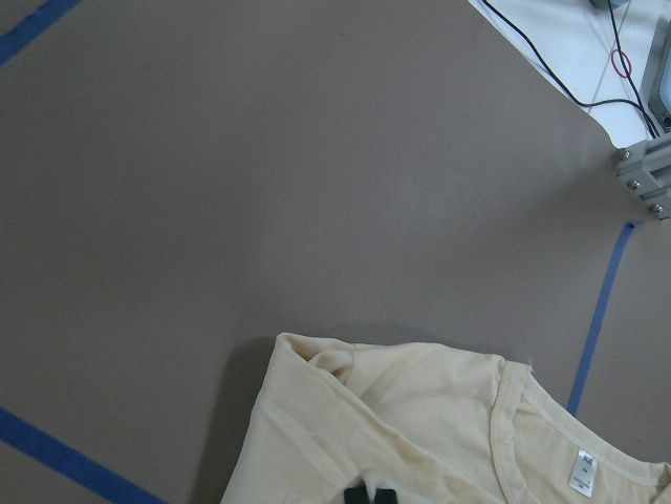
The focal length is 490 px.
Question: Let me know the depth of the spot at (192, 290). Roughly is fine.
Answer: 247 millimeters

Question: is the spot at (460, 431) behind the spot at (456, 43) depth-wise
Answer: no

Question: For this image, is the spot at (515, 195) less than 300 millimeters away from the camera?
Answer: no

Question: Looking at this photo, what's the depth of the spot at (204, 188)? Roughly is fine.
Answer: 262 millimeters

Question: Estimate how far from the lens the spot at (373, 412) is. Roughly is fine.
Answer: 273 millimeters

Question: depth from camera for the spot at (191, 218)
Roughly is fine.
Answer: 255 millimeters

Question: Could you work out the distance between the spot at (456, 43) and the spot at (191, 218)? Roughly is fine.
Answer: 249 millimeters

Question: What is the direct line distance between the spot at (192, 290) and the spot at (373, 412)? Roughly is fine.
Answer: 120 millimeters

